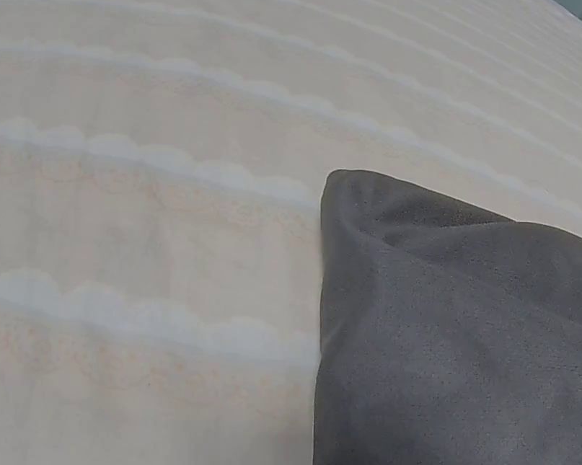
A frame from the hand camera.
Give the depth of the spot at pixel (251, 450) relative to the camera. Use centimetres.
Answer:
10.9
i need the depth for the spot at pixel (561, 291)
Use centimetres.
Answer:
14.7
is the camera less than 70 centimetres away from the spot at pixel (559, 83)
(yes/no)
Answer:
yes
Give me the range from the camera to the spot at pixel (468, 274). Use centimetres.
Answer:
14.0
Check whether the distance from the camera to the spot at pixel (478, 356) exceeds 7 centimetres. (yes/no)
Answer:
yes
